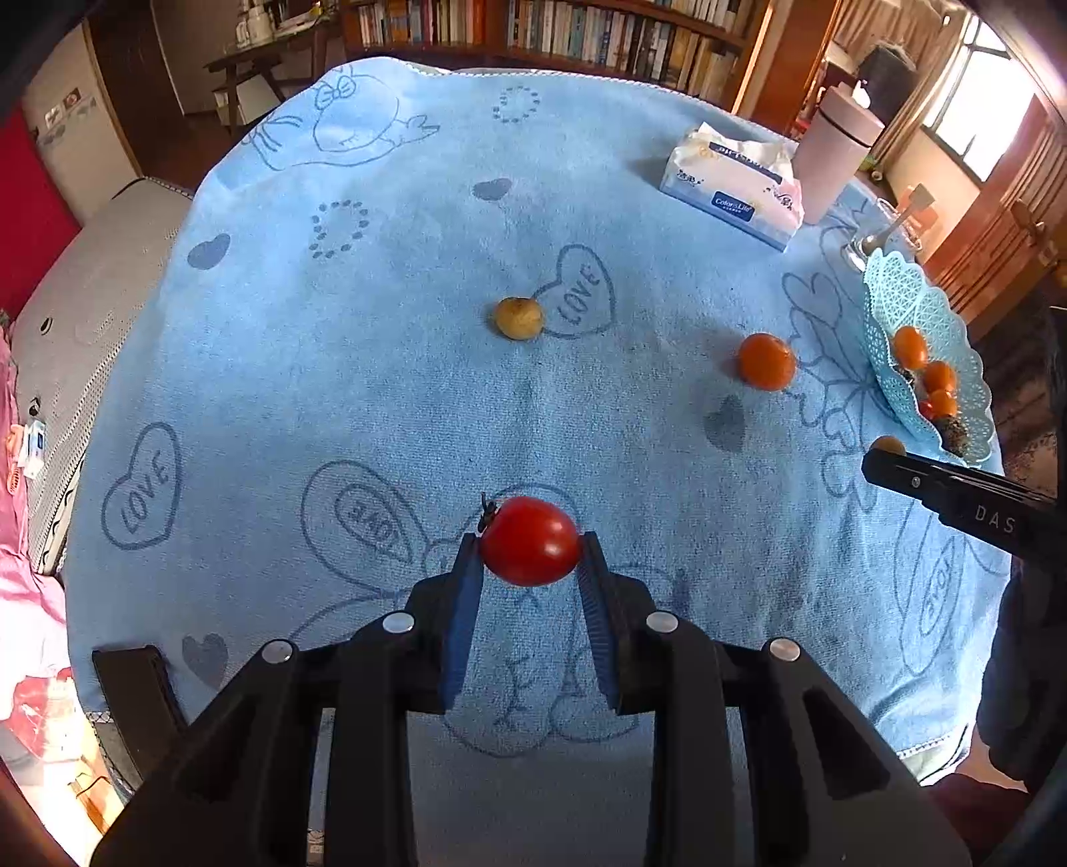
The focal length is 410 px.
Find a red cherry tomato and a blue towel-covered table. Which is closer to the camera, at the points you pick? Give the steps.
Red cherry tomato: pixel (529, 542), depth ≈ 10.9 cm
Blue towel-covered table: pixel (333, 399), depth ≈ 21.8 cm
Compare the depths: 10.9 < 21.8
Closer to the camera: red cherry tomato
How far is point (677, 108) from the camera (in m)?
0.344
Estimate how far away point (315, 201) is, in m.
0.254
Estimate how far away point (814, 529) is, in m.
0.209
